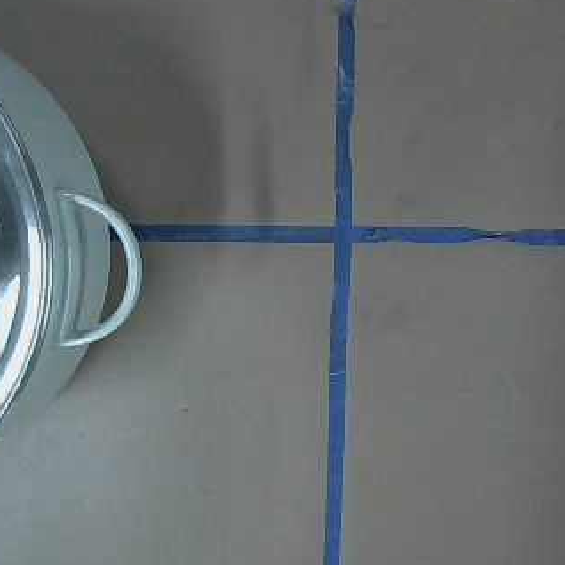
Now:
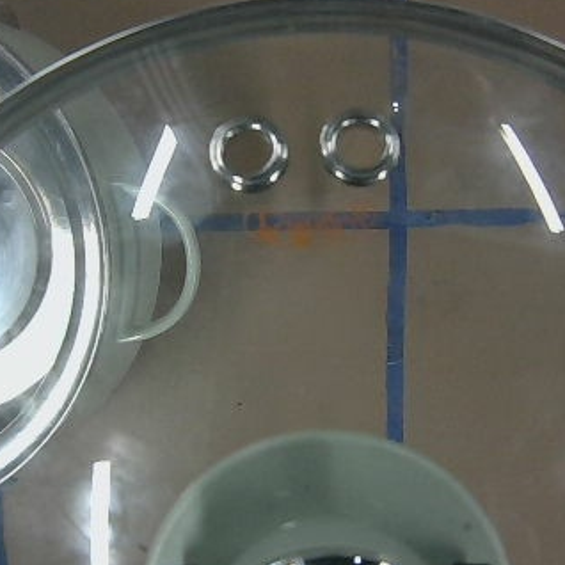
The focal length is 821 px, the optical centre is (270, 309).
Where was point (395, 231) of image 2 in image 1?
[339, 246]
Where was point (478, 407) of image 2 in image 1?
[416, 419]
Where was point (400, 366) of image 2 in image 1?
[342, 378]
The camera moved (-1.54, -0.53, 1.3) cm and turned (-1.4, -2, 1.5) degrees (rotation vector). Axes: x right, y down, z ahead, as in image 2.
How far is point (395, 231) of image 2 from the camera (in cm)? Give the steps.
In image 1: (339, 246)
Lens distortion: small
Corrected for the turn = (339, 246) rotated by (1.4, 2, -1.5) degrees = (366, 223)
Parallax in x = 366 - 395 = -29 px
Pixels from centre = 366 - 270 = 96 px
Depth = (focal length · move right - pixels from centre · move ahead) / parallax = (821 · (-1.54) - 96 · 1.3) / (-29) = (-1264.34 - 124.8) / (-29) = -1389.14 / (-29) = 47.9 cm
